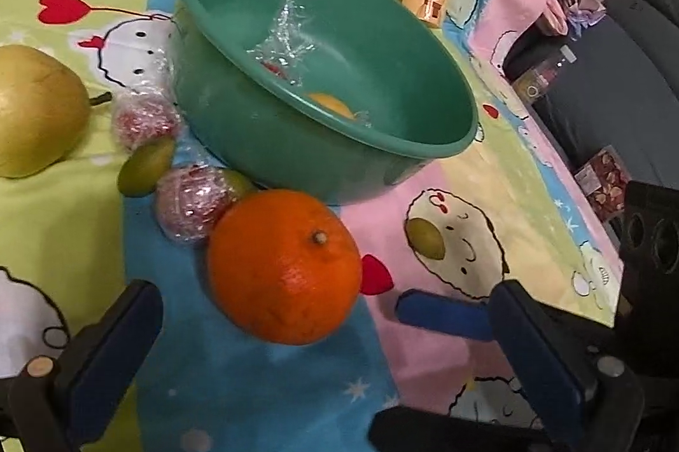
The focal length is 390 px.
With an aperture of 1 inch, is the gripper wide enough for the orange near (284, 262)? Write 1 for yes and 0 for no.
0
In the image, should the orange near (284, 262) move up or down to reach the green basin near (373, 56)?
up
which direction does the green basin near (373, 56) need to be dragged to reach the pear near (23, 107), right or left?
left
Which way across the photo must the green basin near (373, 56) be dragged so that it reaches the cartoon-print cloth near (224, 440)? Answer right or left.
left
